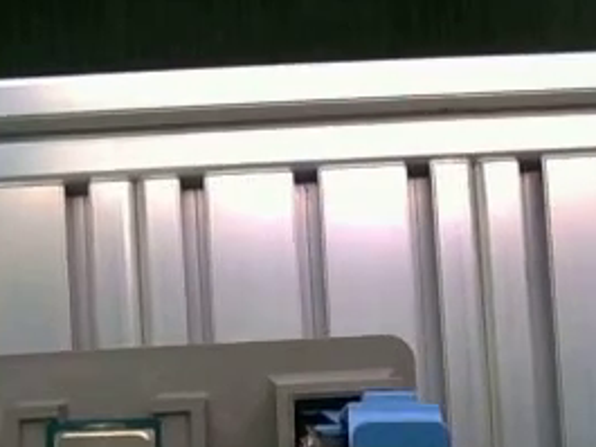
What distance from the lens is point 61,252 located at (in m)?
0.308

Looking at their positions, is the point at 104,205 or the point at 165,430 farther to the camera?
the point at 104,205

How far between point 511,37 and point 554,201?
921 mm

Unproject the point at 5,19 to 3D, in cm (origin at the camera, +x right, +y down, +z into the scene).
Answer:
(-36.9, -25.5, 117.9)

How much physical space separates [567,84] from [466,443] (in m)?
0.132

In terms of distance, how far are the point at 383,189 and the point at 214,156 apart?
6.0 cm

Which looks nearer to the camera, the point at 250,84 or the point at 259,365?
the point at 259,365

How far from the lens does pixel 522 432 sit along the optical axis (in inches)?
11.82

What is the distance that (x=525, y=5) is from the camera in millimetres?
1194

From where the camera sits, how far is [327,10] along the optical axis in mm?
1186

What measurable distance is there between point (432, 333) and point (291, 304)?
50mm

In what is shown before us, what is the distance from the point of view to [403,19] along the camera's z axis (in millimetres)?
1186

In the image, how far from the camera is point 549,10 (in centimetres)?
119.4

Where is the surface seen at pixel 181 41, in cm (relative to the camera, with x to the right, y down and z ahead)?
(-14.7, -22.8, 117.5)

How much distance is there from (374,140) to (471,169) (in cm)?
3.6

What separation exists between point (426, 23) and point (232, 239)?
933 mm

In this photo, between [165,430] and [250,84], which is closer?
[165,430]

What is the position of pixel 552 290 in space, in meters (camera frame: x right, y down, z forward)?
(0.089, 0.024, 0.309)

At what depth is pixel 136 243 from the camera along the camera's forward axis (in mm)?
310

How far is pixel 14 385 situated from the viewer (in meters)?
0.292

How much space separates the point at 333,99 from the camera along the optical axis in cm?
31.8
